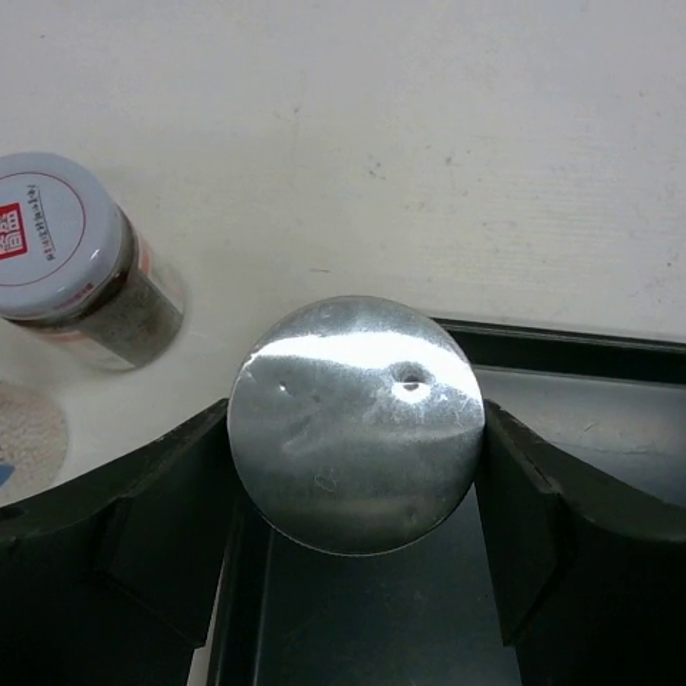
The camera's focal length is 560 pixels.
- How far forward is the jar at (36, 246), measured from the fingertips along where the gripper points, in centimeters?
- 6.8 centimeters.
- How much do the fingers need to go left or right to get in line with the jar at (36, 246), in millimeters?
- About 112 millimeters left, I think.
